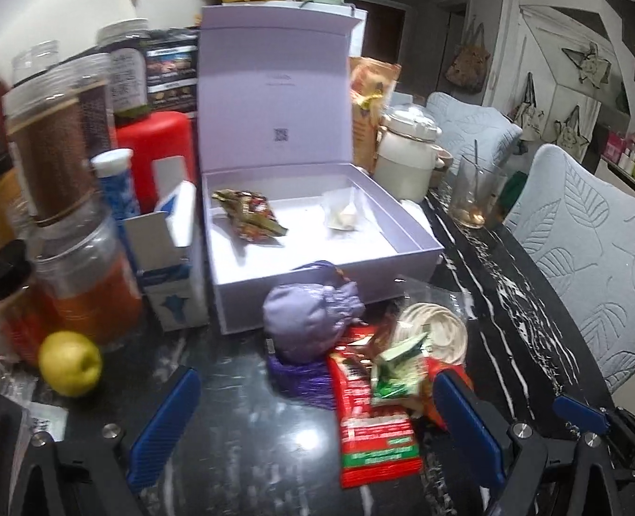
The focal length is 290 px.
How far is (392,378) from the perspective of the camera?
0.623ft

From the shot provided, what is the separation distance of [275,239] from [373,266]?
0.456 feet

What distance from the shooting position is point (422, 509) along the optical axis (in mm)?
133

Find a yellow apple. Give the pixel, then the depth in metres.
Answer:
(71, 363), 0.143 metres

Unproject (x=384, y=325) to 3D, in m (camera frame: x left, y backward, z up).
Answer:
(-0.057, -0.236, -0.057)

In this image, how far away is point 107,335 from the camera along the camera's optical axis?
0.19 metres

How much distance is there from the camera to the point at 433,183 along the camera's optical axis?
1.788ft

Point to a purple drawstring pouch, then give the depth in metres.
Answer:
(311,318), 0.207 metres

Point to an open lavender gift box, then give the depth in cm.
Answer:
(315, 250), 33.8 cm

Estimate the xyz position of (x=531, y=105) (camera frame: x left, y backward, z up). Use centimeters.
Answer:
(-151.0, -142.9, 113.6)

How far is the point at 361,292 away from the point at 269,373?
0.11 metres

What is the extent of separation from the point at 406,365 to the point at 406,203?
291 mm

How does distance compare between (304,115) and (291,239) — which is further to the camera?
(304,115)

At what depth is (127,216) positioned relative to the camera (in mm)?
205

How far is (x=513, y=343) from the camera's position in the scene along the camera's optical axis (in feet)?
0.85

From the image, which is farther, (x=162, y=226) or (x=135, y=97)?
(x=135, y=97)

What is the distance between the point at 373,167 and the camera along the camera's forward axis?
17.70 inches

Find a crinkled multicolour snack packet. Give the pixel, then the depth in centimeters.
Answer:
[249, 214], 31.3 centimeters

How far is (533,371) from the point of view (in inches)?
9.05

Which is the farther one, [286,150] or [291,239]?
[286,150]

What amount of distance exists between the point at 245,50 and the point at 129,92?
0.19m
